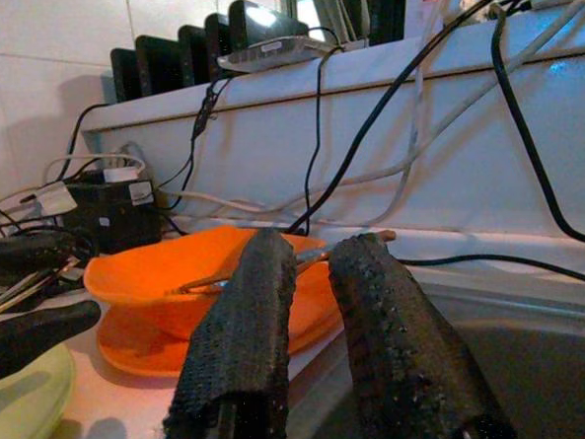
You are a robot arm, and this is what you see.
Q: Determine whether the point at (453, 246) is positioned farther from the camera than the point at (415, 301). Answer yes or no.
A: yes
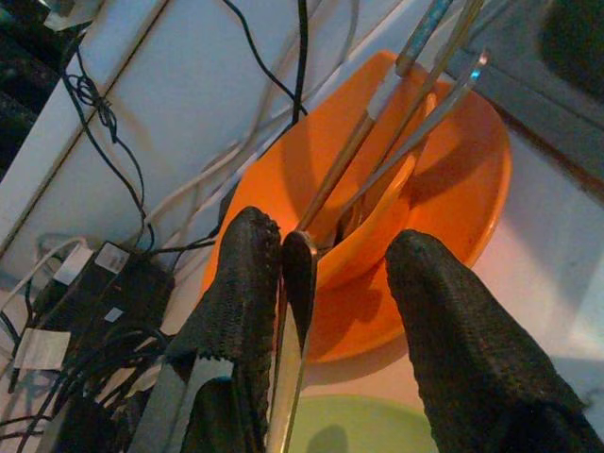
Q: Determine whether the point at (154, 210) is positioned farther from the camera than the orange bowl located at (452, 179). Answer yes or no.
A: yes
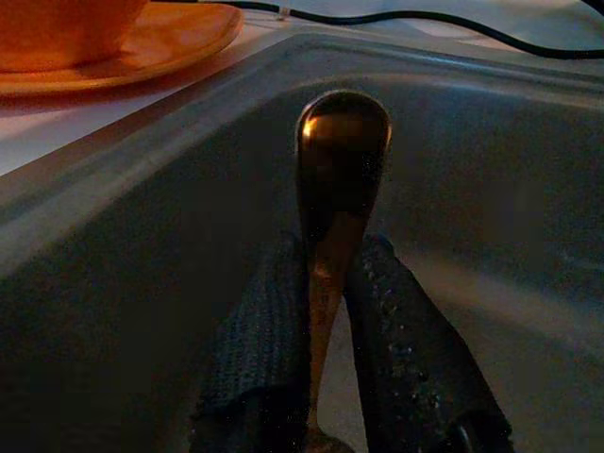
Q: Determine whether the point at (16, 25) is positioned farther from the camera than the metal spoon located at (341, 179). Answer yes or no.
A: yes
